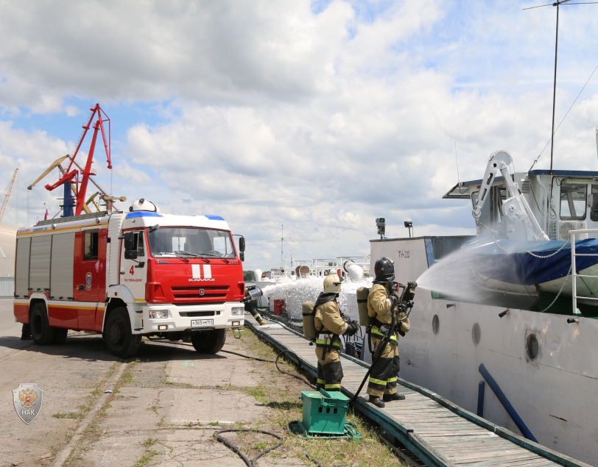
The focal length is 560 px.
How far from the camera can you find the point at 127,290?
11742 millimetres

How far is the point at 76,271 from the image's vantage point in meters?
13.3

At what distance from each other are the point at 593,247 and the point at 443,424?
131 inches

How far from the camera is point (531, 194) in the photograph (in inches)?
461

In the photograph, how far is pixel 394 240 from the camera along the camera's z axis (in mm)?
13273

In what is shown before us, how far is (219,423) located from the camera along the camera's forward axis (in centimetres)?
715

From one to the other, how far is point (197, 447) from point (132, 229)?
21.9 feet

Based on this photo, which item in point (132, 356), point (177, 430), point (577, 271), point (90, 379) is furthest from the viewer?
point (132, 356)

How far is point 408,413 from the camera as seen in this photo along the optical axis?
287 inches

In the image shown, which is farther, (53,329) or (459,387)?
(53,329)

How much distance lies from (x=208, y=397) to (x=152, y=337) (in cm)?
682

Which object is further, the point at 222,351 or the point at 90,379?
the point at 222,351

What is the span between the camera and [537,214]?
1159cm

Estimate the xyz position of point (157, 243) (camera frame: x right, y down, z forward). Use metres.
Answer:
(-2.93, 0.20, 11.51)

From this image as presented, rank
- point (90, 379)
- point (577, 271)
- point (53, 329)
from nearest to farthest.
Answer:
point (577, 271) < point (90, 379) < point (53, 329)

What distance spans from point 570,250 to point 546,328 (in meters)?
1.35

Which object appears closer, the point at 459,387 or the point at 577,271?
the point at 577,271

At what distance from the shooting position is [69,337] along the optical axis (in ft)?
56.0

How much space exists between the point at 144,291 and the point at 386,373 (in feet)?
18.6

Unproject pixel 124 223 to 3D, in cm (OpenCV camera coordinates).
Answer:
(-383, -23, 1221)

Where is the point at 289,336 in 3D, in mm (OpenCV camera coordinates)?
(-270, 3028, 16359)

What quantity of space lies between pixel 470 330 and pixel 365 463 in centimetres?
462

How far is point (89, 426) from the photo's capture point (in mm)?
6855
